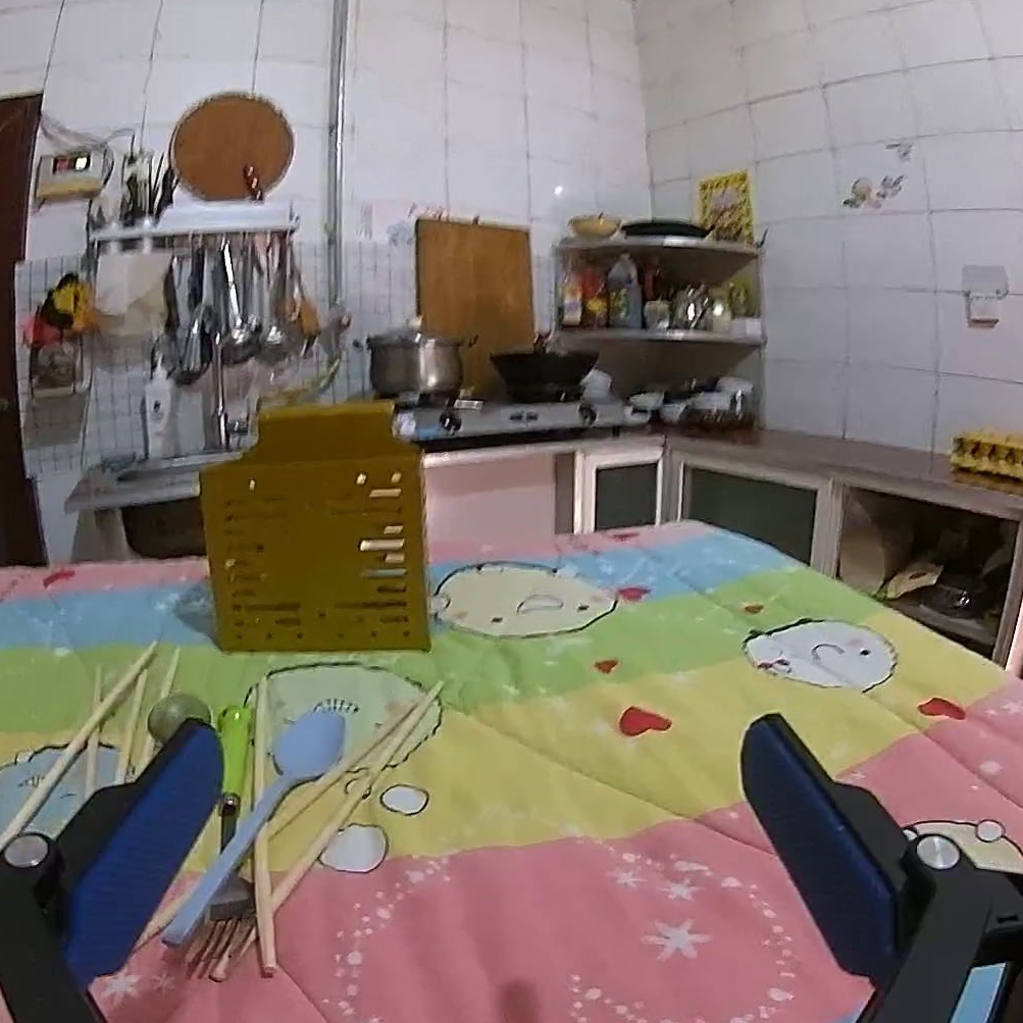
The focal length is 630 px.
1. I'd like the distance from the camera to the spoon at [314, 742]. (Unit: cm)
I'd say 29.6 centimetres.
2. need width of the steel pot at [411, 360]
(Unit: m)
Somewhere near 0.162 metres.
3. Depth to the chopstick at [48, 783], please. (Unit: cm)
Depth: 23.6 centimetres.
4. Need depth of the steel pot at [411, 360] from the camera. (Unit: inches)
Approximately 59.2 inches.
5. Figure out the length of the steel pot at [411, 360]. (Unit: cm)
It's about 23.0 centimetres long.
